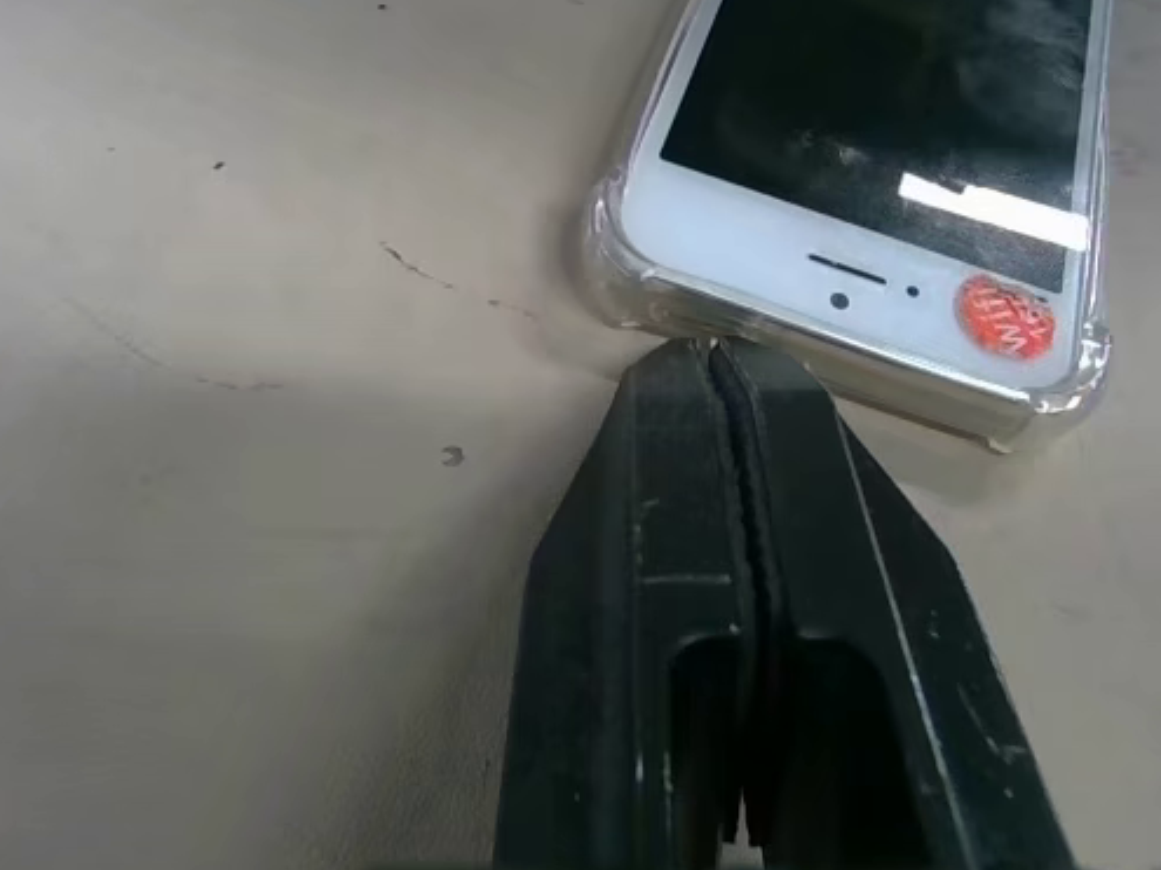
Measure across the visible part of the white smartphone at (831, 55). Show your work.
Real size ≈ 5.8 cm
Endpoints: (682, 6), (1105, 147)
Apparent size = √((1105 − 682)² + (147 − 6)²) = 446 px
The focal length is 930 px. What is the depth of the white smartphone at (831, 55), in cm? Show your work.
Depth = focal length × real size ÷ apparent size = 930 × 5.8 ÷ 446 = 12.1 cm
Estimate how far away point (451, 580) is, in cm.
9.2
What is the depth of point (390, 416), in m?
0.100
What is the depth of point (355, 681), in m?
0.086
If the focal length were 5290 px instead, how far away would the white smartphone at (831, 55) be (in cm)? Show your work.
Depth = focal length × real size ÷ apparent size = 5290 × 5.8 ÷ 446 = 68.8 cm
